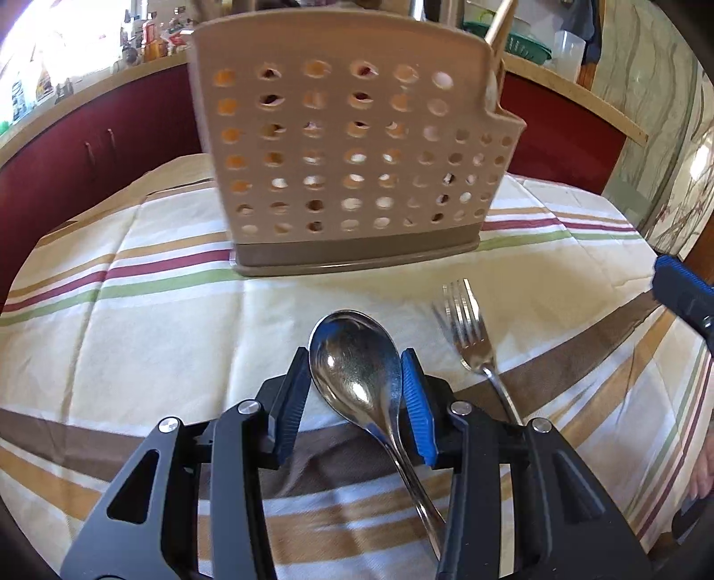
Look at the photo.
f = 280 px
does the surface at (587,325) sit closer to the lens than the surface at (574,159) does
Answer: yes
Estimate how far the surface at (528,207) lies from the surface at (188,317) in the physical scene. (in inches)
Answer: Measured point to point, the surface at (188,317) and the surface at (528,207) are 13.3 in apart.
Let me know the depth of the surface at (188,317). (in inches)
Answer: From where the picture was taken, the surface at (188,317) is about 5.6 in away.
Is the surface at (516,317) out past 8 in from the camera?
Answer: no
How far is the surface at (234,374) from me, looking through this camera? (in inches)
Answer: The surface at (234,374) sits 4.9 in from the camera.
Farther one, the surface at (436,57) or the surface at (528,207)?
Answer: Between the surface at (528,207) and the surface at (436,57), the one that lies farther from the camera is the surface at (528,207).
